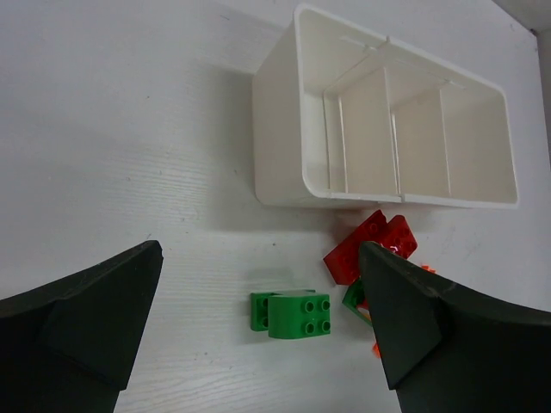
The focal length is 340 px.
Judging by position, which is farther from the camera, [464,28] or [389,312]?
[464,28]

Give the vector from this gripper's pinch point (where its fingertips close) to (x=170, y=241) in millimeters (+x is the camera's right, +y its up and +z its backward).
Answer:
(-77, -7, -110)

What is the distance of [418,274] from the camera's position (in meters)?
0.10

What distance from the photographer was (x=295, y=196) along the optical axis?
0.24 meters

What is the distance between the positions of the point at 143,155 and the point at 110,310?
0.18 m

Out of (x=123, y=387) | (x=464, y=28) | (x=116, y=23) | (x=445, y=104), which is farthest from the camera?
(x=464, y=28)

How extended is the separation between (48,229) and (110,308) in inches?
6.08

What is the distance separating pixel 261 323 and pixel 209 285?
5.3cm

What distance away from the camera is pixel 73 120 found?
235mm

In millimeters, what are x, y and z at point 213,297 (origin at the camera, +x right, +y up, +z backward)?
(-51, -69, -272)

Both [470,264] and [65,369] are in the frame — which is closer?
[65,369]

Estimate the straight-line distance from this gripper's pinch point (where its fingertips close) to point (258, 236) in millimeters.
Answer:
151

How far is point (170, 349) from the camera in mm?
249

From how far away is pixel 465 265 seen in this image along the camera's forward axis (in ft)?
1.52

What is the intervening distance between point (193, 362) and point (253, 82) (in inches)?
9.69

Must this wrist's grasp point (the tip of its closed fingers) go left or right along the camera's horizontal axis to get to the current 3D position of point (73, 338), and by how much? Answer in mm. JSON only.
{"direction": "left", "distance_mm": 45}

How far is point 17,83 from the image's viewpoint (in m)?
0.22

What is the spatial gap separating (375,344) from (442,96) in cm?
28.6

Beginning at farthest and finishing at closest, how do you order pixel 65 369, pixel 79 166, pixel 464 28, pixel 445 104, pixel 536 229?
pixel 536 229 > pixel 464 28 > pixel 445 104 > pixel 79 166 > pixel 65 369

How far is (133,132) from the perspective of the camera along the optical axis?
25.5 centimetres

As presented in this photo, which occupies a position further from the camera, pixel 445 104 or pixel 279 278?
pixel 445 104

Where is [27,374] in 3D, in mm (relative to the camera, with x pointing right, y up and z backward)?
(-51, -33, -68)

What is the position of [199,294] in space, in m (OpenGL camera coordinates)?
(-0.062, -0.066, -0.266)

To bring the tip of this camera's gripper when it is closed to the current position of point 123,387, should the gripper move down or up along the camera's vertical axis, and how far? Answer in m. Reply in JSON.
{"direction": "down", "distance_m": 0.043}

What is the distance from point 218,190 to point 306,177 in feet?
0.31

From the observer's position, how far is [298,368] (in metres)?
0.30

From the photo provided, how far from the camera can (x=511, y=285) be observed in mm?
524
